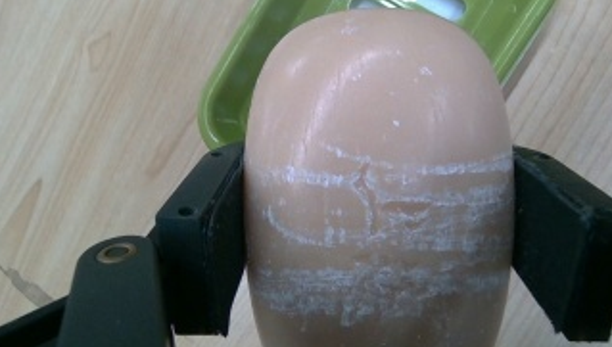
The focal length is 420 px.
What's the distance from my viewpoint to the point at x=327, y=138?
Approx. 6.8 centimeters.
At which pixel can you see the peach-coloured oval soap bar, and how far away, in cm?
x=376, y=196, 6.8 centimeters
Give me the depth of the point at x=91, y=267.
Approx. 6.6 centimeters.
